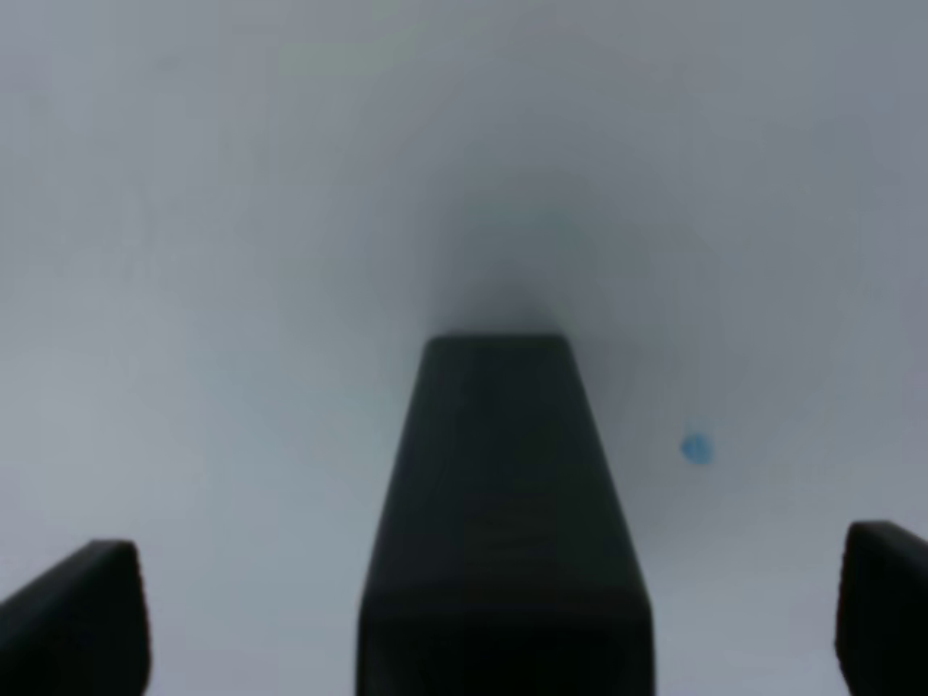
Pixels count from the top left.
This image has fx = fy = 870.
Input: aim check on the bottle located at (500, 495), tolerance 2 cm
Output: yes
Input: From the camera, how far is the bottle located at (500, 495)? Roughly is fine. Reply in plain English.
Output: It's roughly 12 cm from the lens.
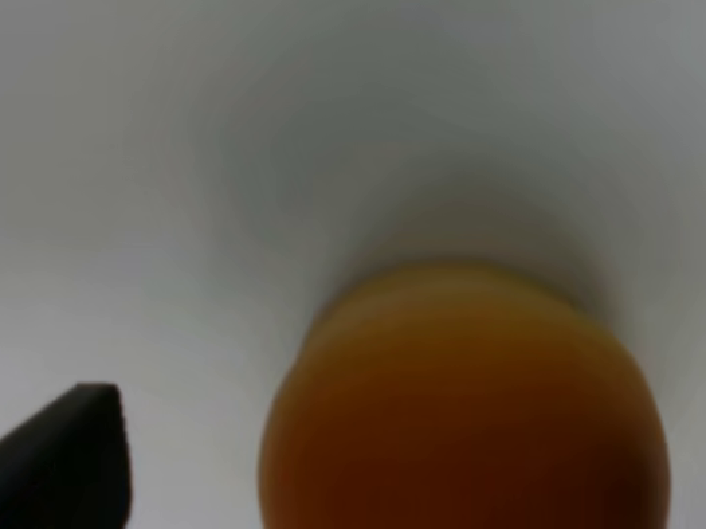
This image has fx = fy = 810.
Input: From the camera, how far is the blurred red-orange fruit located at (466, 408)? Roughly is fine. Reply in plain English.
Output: It's roughly 12 cm from the lens.
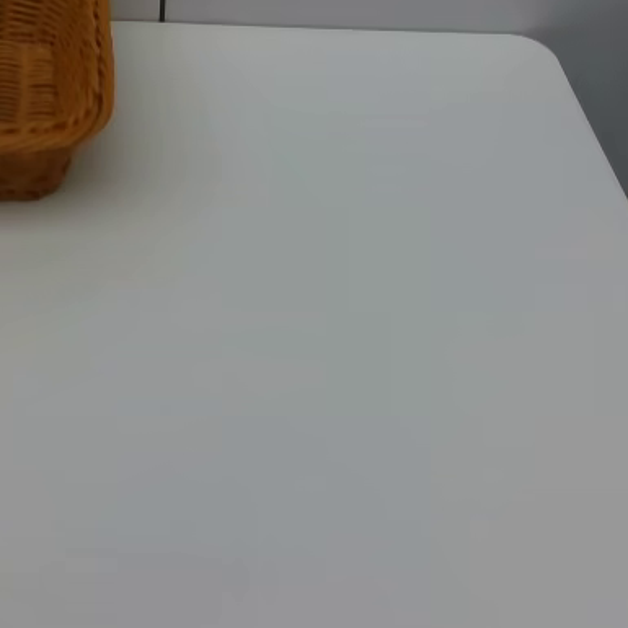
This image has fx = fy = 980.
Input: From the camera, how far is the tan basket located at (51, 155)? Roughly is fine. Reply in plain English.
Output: It's roughly 49 cm from the lens.
